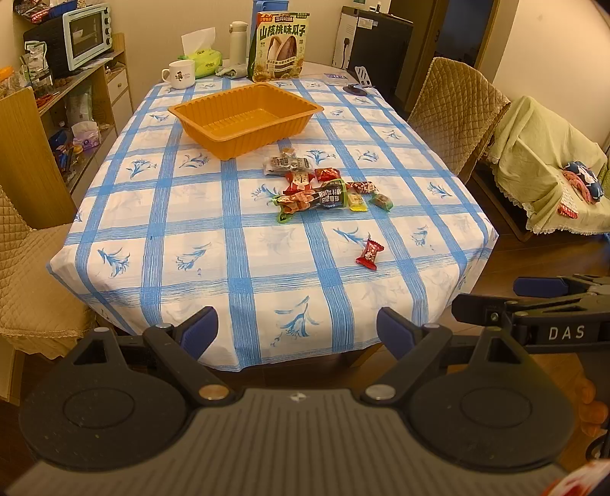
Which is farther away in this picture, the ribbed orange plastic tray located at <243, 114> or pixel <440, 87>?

pixel <440, 87>

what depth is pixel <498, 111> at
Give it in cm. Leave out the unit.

76.5

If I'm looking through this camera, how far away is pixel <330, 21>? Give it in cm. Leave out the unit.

122.6

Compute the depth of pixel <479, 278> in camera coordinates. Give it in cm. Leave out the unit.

134.8

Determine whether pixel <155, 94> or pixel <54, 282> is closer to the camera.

pixel <54, 282>

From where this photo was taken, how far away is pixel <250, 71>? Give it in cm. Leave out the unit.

79.7

